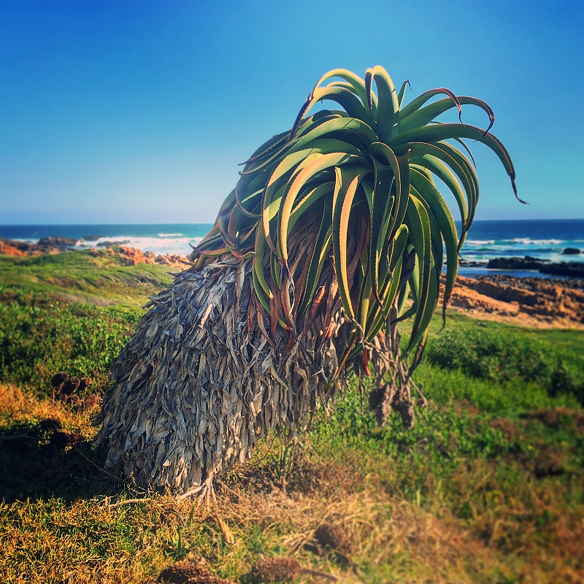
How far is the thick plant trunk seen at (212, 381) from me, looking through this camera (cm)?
Around 196.3 centimetres.
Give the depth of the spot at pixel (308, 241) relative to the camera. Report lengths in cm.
Around 187.8 centimetres.
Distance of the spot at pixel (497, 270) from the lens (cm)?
Around 225.4 centimetres.
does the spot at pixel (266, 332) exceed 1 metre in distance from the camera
Yes.
